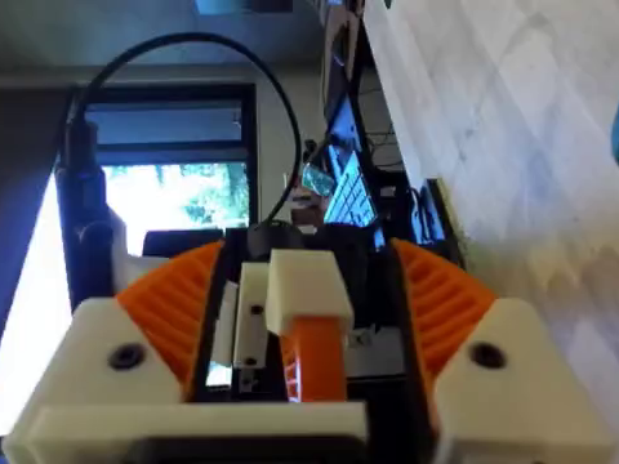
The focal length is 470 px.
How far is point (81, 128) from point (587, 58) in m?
0.287

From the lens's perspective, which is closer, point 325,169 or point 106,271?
point 106,271

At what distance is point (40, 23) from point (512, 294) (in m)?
3.354

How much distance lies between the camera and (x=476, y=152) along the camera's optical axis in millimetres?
389

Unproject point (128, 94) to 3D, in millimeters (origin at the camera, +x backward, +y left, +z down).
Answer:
(-3271, 1275, -967)

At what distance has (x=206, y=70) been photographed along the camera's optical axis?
3253mm

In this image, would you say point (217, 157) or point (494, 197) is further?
point (217, 157)

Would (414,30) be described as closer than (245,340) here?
No

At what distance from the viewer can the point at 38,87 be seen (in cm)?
320.2

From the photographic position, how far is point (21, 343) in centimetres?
230.5

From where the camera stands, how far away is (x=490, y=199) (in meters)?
0.370

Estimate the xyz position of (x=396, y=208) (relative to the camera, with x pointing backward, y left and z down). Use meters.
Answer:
(-0.660, -0.121, -0.033)

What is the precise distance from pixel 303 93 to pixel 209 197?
943 mm

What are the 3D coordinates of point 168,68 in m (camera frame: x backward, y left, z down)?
(-3.232, 0.981, -1.134)

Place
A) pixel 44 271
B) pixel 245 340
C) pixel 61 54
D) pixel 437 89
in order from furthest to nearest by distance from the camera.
pixel 61 54, pixel 44 271, pixel 437 89, pixel 245 340

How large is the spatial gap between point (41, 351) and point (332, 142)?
6.634 ft

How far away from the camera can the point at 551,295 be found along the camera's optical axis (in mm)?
296

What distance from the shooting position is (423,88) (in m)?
0.509

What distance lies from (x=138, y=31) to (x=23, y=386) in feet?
7.103

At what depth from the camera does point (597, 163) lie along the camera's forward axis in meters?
0.250

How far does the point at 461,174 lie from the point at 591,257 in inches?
7.03

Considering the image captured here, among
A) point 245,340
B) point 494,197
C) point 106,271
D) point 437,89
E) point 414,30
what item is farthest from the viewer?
point 414,30

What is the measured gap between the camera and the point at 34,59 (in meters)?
3.118
